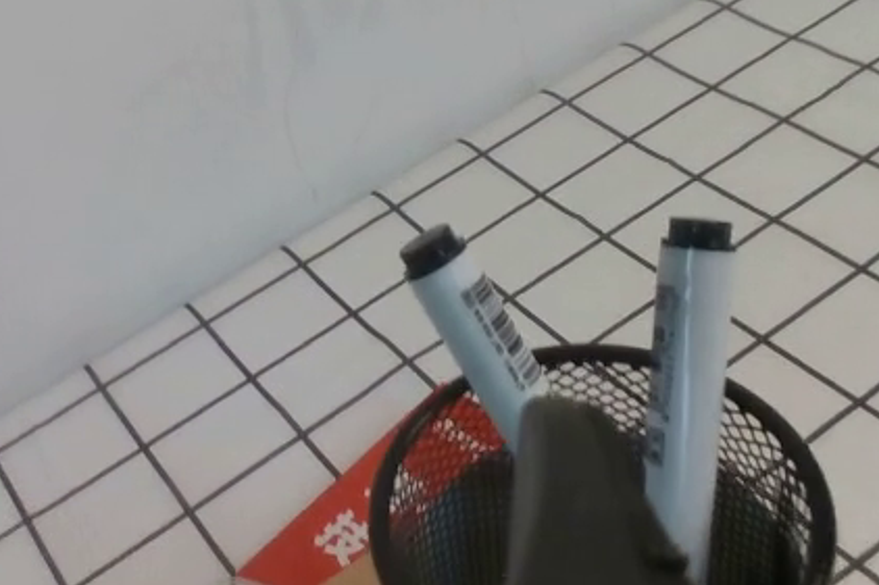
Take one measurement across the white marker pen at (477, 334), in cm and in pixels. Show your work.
Actual size ≈ 1.3 cm
Edge pixels: (451, 351), (508, 316)
Size in the image = √((508 − 451)² + (351 − 316)²) = 67 px
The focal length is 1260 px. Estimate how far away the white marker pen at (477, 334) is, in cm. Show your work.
Distance = focal length × actual size / size in the image = 1260 × 1.3 / 67 = 24.4 cm
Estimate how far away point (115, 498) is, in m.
0.438
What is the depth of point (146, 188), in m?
0.472
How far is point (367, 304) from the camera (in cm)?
49.1
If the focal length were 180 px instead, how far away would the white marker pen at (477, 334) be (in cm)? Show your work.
Distance = focal length × actual size / size in the image = 180 × 1.3 / 67 = 3.5 cm
